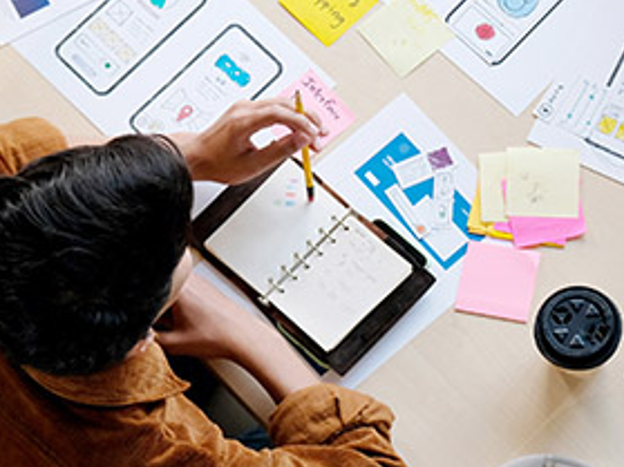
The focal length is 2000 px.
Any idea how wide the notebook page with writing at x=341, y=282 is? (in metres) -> About 0.07 metres.
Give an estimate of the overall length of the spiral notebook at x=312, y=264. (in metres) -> It comes to about 0.20 metres.
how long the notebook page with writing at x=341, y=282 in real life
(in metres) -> Estimated 0.11 metres.
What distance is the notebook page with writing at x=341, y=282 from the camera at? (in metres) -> Roughly 1.79 metres.
